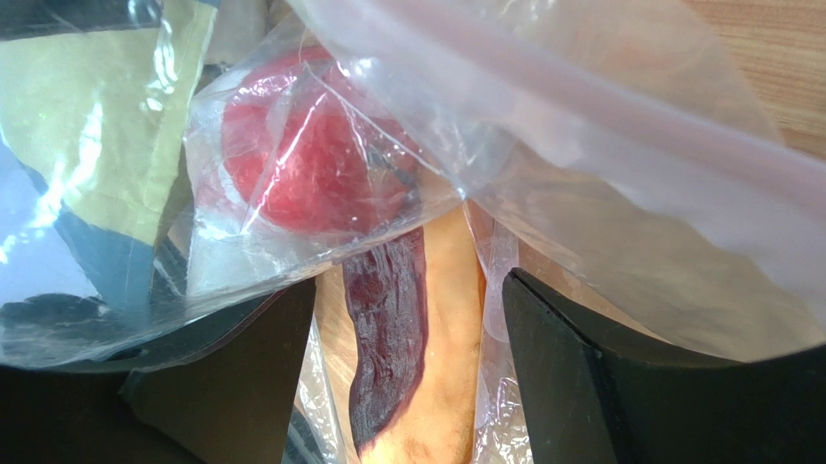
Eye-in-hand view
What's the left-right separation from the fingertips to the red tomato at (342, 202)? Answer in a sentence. It comes to 2.8 centimeters to the left.
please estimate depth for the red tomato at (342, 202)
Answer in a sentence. It's roughly 18.2 centimeters from the lens.
